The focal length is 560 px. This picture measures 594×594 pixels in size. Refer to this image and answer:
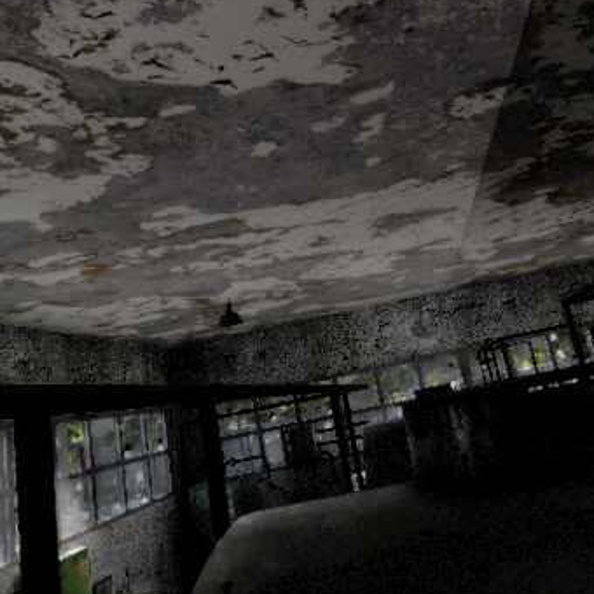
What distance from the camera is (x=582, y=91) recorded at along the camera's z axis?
5.49 m

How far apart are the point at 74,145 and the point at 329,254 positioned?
19.1ft

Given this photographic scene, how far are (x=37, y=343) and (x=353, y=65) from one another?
10.2 metres

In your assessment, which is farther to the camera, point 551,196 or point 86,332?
point 86,332

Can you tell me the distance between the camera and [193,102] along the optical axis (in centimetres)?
475

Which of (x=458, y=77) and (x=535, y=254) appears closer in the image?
(x=458, y=77)

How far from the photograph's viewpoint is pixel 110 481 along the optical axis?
53.4 metres

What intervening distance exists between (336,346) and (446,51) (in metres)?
13.8

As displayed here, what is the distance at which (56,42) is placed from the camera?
12.6ft

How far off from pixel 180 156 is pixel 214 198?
124 centimetres

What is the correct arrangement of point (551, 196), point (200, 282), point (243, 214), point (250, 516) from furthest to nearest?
1. point (200, 282)
2. point (551, 196)
3. point (243, 214)
4. point (250, 516)

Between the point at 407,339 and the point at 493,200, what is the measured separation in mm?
9107

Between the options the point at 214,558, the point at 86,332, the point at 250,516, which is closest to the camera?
the point at 214,558

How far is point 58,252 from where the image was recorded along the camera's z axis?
26.2ft

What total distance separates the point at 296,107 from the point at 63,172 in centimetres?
239

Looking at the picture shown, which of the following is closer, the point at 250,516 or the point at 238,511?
the point at 250,516

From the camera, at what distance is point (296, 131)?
552cm

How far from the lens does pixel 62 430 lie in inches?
864

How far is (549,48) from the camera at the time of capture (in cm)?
461

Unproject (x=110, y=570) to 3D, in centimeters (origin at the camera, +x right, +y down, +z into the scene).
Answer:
(-400, 598, 1349)

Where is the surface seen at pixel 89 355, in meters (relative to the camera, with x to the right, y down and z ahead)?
(-4.83, 1.33, 14.21)

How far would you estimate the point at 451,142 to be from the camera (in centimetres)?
629

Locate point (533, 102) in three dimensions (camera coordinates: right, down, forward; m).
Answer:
(2.54, -2.09, 5.58)
